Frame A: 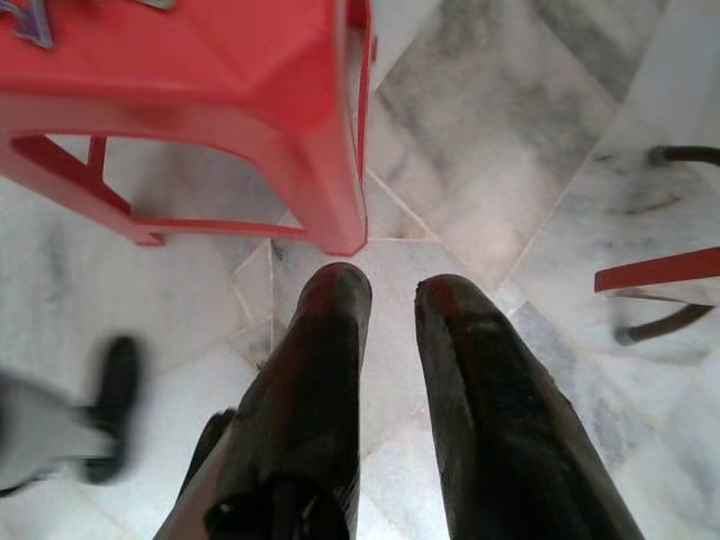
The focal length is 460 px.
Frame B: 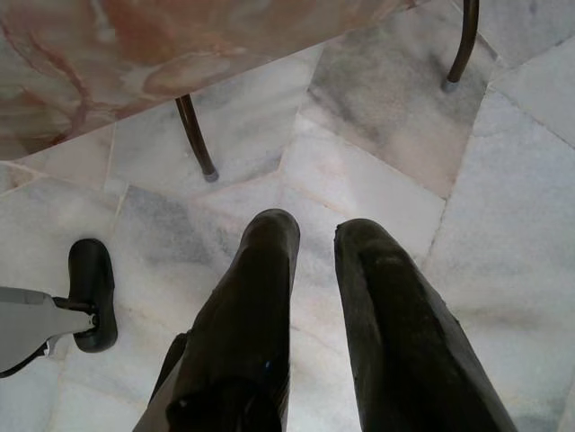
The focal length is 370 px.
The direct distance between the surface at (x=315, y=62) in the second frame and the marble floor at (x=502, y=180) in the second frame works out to 410 millimeters.
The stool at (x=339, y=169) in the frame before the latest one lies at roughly 292 millimeters from the camera.
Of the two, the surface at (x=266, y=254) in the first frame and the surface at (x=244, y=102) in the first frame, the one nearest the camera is the surface at (x=244, y=102) in the first frame.
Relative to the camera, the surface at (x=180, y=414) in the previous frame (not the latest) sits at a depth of 632 millimeters.
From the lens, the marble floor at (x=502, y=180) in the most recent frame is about 670 millimeters away.
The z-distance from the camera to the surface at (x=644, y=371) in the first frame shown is 658 millimeters.
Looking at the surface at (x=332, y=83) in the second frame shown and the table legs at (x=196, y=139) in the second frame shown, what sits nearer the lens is the table legs at (x=196, y=139) in the second frame shown.
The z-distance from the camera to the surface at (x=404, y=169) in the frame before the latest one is 652 millimeters.
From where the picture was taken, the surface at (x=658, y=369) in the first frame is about 658 millimeters away.
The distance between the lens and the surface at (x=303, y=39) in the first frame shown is 199 millimeters.
